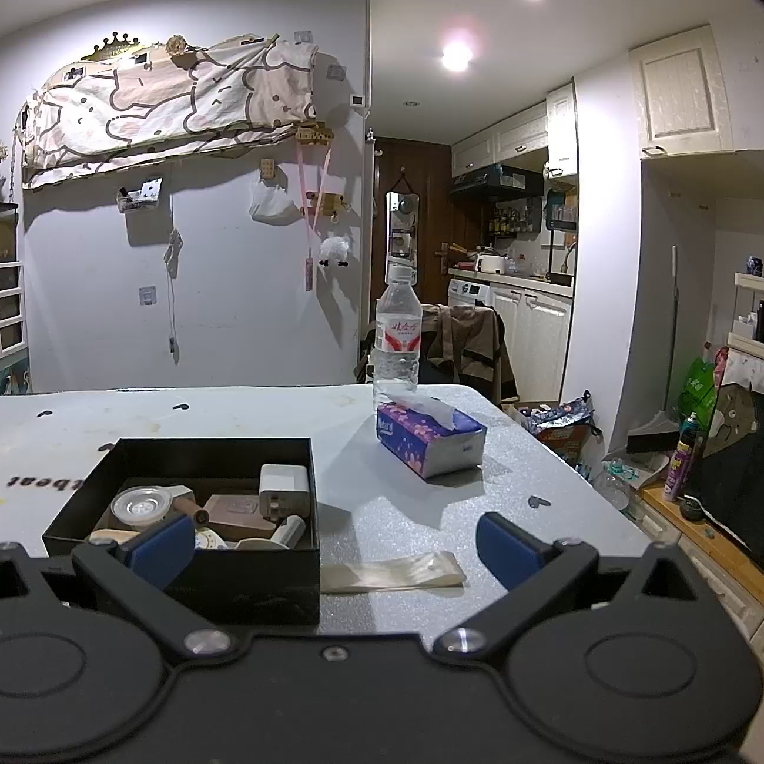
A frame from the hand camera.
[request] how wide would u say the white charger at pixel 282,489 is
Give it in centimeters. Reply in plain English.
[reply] From the image, the width of the white charger at pixel 282,489 is estimated at 4.4 cm.
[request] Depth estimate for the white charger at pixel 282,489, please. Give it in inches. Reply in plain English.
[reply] From the lens, the white charger at pixel 282,489 is about 14.6 in away.
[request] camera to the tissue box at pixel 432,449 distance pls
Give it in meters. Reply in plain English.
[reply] Seen from the camera, the tissue box at pixel 432,449 lies at a depth of 0.468 m.
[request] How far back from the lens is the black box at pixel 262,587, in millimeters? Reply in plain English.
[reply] Seen from the camera, the black box at pixel 262,587 lies at a depth of 265 mm.
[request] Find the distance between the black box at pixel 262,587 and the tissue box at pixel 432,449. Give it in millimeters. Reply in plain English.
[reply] The actual distance between the black box at pixel 262,587 and the tissue box at pixel 432,449 is close to 262 mm.
